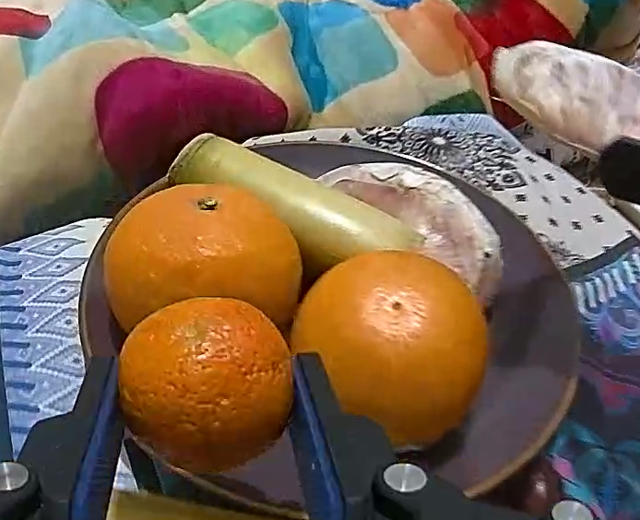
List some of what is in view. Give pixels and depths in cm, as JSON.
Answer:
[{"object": "brown plate", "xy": [539, 333], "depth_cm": 21.3}, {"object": "colourful quilt", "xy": [115, 56], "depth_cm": 37.4}]

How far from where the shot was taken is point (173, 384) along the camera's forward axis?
0.102 metres

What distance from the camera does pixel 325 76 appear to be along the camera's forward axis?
0.515m

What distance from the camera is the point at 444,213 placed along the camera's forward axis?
0.242m

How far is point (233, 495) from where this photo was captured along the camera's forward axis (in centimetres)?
14.8

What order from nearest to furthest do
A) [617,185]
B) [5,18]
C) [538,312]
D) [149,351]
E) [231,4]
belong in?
[149,351], [617,185], [538,312], [5,18], [231,4]

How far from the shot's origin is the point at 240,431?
0.104m

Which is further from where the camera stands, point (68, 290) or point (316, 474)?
point (68, 290)

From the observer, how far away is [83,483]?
0.249 feet

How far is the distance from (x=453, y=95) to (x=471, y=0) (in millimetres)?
190

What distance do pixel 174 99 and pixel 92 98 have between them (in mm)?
59

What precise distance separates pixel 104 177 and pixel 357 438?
33.9 centimetres

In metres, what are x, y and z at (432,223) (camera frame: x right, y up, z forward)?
(0.049, 0.015, 0.241)

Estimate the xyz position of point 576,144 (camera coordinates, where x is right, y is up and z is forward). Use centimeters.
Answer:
(8.2, 3.4, 16.3)

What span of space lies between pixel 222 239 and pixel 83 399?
0.084 metres

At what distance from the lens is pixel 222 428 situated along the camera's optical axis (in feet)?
0.336

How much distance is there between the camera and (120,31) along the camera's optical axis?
0.405 metres

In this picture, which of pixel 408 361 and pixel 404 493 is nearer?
pixel 404 493
